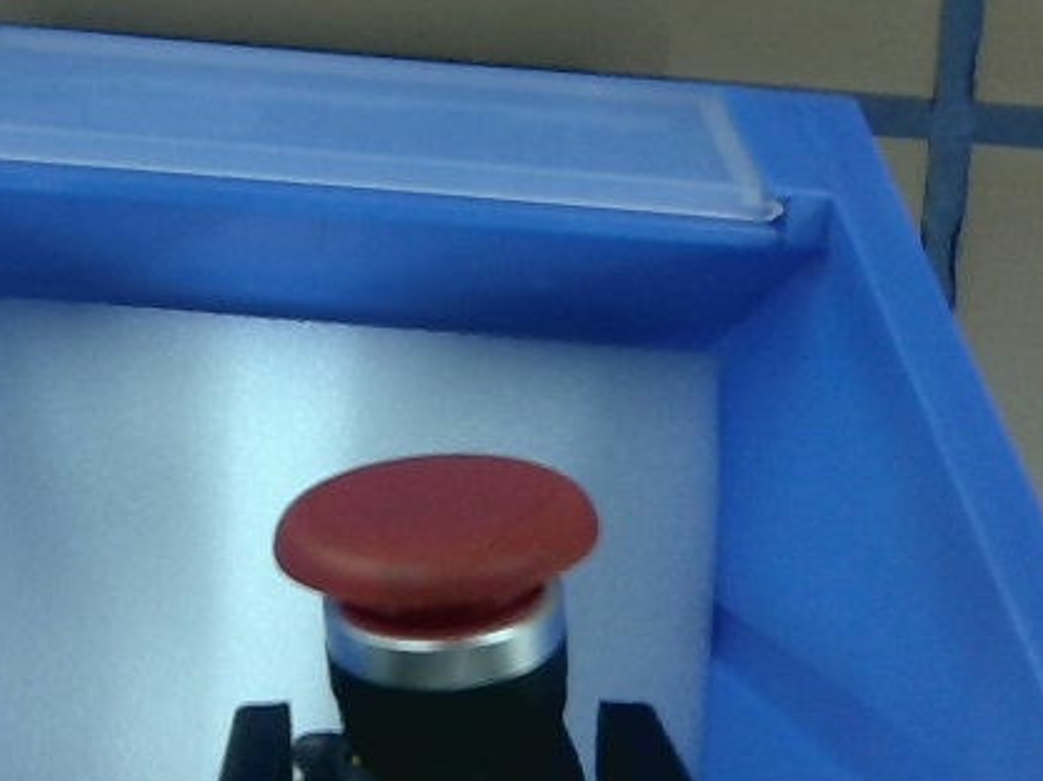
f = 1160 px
How big is the red-capped button @ (428, 544) along its longest side? No need to be exact. Tell me briefly. A ruler laid along the red-capped button @ (428, 544) would read about 39 mm.
What's the distance to the white foam @ (83, 469) from the camera position? No need to be exact. Tell me briefly. Measured from the camera, the white foam @ (83, 469) is 234 mm away.
